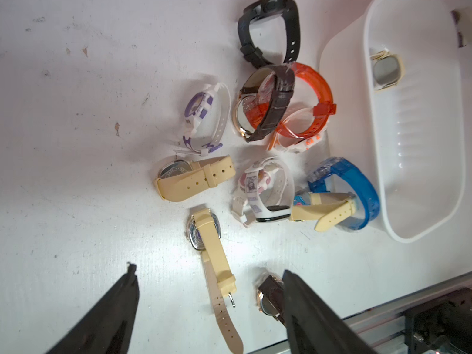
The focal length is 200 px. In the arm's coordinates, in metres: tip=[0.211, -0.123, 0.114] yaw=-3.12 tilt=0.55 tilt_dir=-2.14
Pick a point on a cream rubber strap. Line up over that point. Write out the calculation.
Cream rubber strap: at (212, 171)
Where the gripper would land: (171, 223)
Offset right in the picture ≈ 0.021 m
Offset up in the picture ≈ 0.050 m
Picture right, in the arm's axes = (cos(yaw), sin(yaw)) = (cos(-3.12), sin(-3.12)) = (-1.000, -0.022)
Picture up, in the arm's axes = (-sin(yaw), cos(yaw)) = (0.022, -1.000)
Move = offset right * picture right + offset up * picture up = 0.021 * (-1.000, -0.022) + 0.050 * (0.022, -1.000) = (-0.020, -0.050) m
New position = tip + move = (0.211, -0.123) + (-0.020, -0.050) = (0.191, -0.173) m
Distance to move = sqrt((-0.020)^2 + (-0.050)^2) = 0.054 m
Lined up before the move (within 0.02 m)? 0.054 >= 0.02, so no
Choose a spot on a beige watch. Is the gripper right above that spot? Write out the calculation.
Beige watch: at (204, 233)
Where the gripper would land: (171, 223)
Offset right in the picture ≈ 0.028 m
Offset up in the picture ≈ -0.006 m
Picture right, in the arm's axes = (cos(yaw), sin(yaw)) = (cos(-3.12), sin(-3.12)) = (-1.000, -0.022)
Picture up, in the arm's axes = (-sin(yaw), cos(yaw)) = (0.022, -1.000)
Move = offset right * picture right + offset up * picture up = 0.028 * (-1.000, -0.022) + (-0.006) * (0.022, -1.000) = (-0.028, 0.005) m
New position = tip + move = (0.211, -0.123) + (-0.028, 0.005) = (0.183, -0.118) m
Distance to move = sqrt((-0.028)^2 + 0.005^2) = 0.028 m
Lined up (within 0.02 m)? 0.028 >= 0.02, so no
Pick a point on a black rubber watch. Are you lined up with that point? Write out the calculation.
Black rubber watch: at (277, 4)
Where the gripper would land: (171, 223)
Offset right in the picture ≈ 0.089 m
Offset up in the picture ≈ 0.189 m
Picture right, in the arm's axes = (cos(yaw), sin(yaw)) = (cos(-3.12), sin(-3.12)) = (-1.000, -0.022)
Picture up, in the arm's axes = (-sin(yaw), cos(yaw)) = (0.022, -1.000)
Move = offset right * picture right + offset up * picture up = 0.089 * (-1.000, -0.022) + 0.189 * (0.022, -1.000) = (-0.085, -0.191) m
New position = tip + move = (0.211, -0.123) + (-0.085, -0.191) = (0.126, -0.314) m
Distance to move = sqrt((-0.085)^2 + (-0.191)^2) = 0.209 m
Lined up (within 0.02 m)? 0.209 >= 0.02, so no
